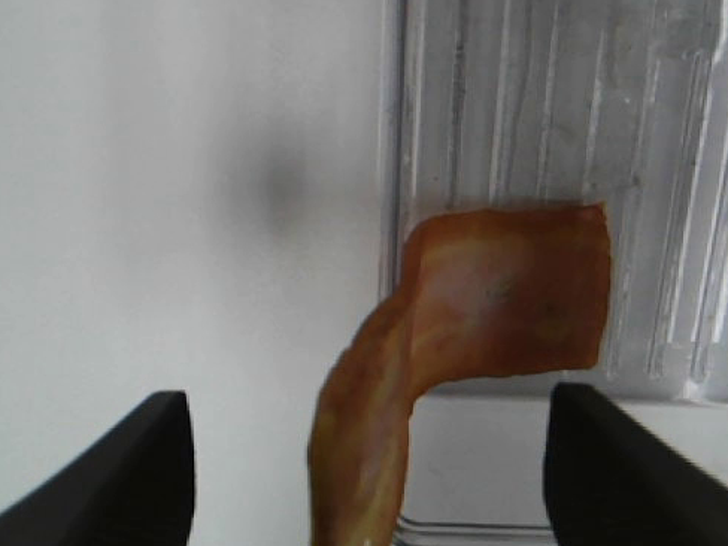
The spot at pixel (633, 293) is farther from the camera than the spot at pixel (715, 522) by 11 cm.
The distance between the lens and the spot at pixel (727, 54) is 17 cm.
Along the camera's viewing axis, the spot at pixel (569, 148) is 17 cm out.
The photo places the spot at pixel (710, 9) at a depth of 16 cm.
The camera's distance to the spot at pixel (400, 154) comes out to 17 cm.
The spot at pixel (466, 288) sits 18 cm from the camera.
